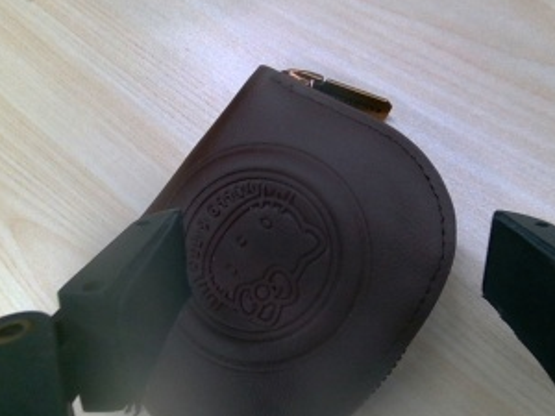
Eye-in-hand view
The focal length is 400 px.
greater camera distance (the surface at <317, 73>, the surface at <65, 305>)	surface at <317, 73>
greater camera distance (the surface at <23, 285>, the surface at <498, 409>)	surface at <23, 285>
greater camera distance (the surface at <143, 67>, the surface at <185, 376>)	surface at <143, 67>
